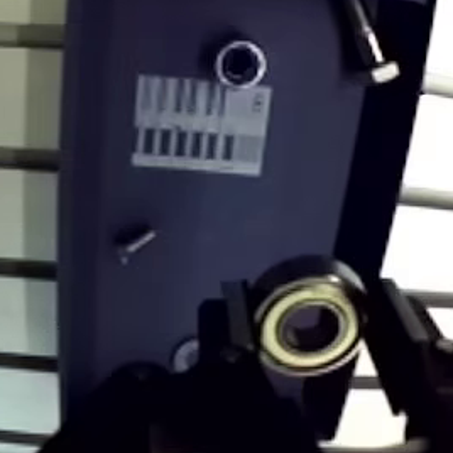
Input: If the small screw seen at <139, 242> tows the bearing behind it, which way is the pair heading in the image, right or left?
Output: left
Input: After a left-right mirror of this image, would the bearing sit in the right or left half?
Output: left
Input: If the picture were reflected across its vertical centre line, is the small screw seen at <139, 242> then to the right or left of the bolt seen at <365, 41>?
Output: right
